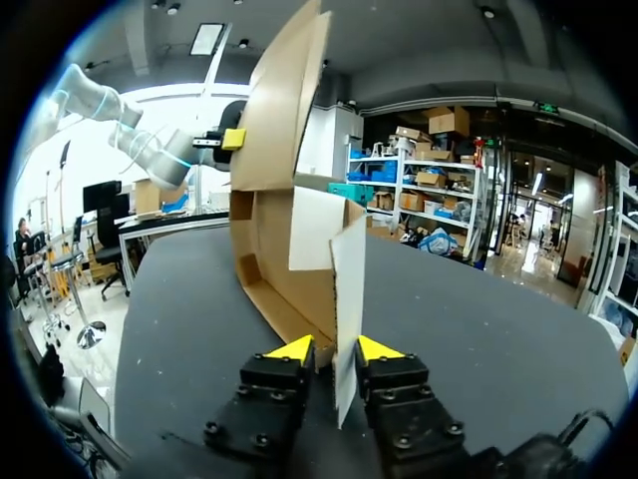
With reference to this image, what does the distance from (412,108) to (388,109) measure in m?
0.509

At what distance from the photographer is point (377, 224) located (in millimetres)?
2714

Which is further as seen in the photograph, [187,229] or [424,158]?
[424,158]

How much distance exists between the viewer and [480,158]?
1.774 meters

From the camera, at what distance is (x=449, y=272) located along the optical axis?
425 mm

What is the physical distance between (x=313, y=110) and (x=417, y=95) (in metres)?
1.847

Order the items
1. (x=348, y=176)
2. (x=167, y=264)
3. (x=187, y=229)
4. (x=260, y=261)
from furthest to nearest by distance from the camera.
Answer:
(x=348, y=176) > (x=187, y=229) > (x=167, y=264) > (x=260, y=261)

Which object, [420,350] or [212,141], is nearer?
[420,350]

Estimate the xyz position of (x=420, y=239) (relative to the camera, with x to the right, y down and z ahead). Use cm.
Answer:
(112.3, -20.0, 252.6)

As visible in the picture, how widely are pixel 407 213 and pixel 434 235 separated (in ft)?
2.198

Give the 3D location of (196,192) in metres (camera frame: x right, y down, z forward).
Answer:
(-0.913, -0.426, 1.144)

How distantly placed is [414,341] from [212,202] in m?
1.657

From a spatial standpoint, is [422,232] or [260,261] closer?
[260,261]

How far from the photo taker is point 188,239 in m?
0.530

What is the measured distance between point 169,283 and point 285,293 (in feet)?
0.701

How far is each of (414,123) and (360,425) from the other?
387.1 centimetres

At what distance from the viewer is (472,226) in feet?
6.795

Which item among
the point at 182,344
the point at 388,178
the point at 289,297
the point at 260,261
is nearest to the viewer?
the point at 182,344

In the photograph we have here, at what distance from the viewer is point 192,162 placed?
1.298 feet

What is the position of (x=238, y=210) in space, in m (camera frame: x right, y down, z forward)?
(-0.139, -0.067, 0.282)

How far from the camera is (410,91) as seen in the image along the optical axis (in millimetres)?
2297

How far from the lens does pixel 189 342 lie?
170mm

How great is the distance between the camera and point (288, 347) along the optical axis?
0.096m
